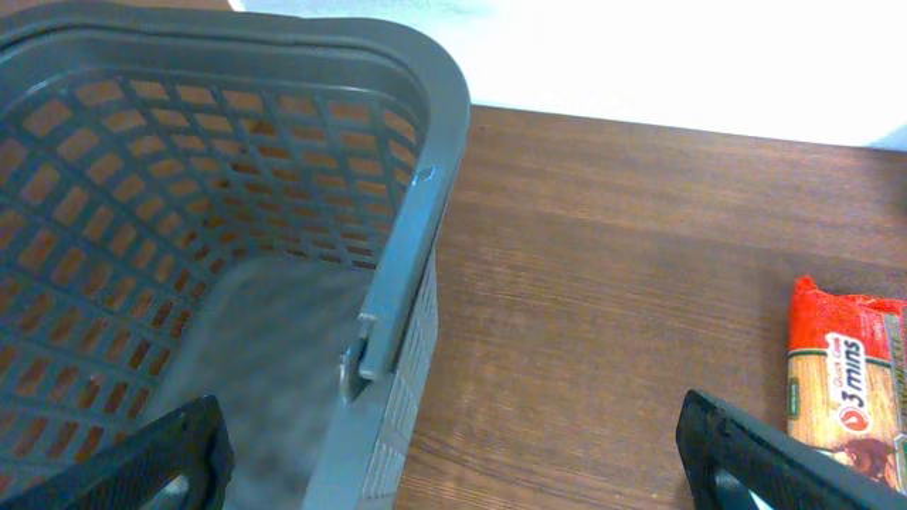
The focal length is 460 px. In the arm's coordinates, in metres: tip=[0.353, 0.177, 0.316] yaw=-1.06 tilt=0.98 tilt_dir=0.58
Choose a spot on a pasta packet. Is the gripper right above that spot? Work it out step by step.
Pasta packet: at (851, 390)
Where the gripper would land: (496, 493)
Offset right in the picture ≈ 0.276 m
Offset up in the picture ≈ 0.068 m
Picture right, in the arm's axes = (cos(yaw), sin(yaw)) = (cos(-1.06), sin(-1.06)) = (0.489, -0.872)
Picture up, in the arm's axes = (-sin(yaw), cos(yaw)) = (0.872, 0.489)
Move = offset right * picture right + offset up * picture up = 0.276 * (0.489, -0.872) + 0.068 * (0.872, 0.489) = (0.194, -0.207) m
Goal = tip + move = (0.353, 0.177) + (0.194, -0.207) = (0.547, -0.030) m
Length of the move = sqrt(0.194^2 + (-0.207)^2) = 0.284 m
Lined up (within 0.02 m)? 0.284 >= 0.02, so no
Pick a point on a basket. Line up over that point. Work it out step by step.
Basket: at (425, 214)
Where the gripper would land: (496, 493)
Offset right in the picture ≈ -0.016 m
Offset up in the picture ≈ 0.084 m
Picture right, in the arm's axes = (cos(yaw), sin(yaw)) = (cos(-1.06), sin(-1.06)) = (0.489, -0.872)
Picture up, in the arm's axes = (-sin(yaw), cos(yaw)) = (0.872, 0.489)
Move = offset right * picture right + offset up * picture up = -0.016 * (0.489, -0.872) + 0.084 * (0.872, 0.489) = (0.065, 0.055) m
Goal = tip + move = (0.353, 0.177) + (0.065, 0.055) = (0.418, 0.232) m
Length of the move = sqrt(0.065^2 + 0.055^2) = 0.085 m
Already lined up (within 0.02 m)? 0.085 >= 0.02, so no
